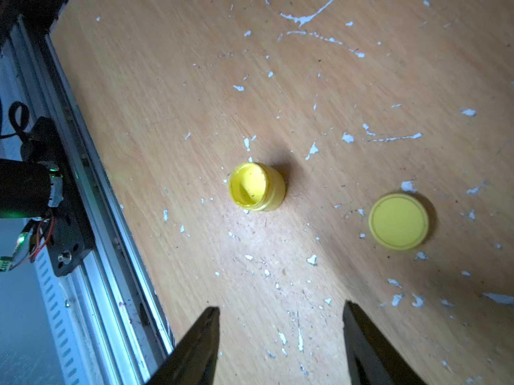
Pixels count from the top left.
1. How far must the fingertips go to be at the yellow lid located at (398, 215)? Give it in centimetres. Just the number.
9.2
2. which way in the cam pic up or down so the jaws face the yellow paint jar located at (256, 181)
up
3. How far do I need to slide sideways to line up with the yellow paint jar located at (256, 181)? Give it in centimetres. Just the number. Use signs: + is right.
-1.5
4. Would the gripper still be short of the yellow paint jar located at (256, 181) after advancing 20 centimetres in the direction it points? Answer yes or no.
no
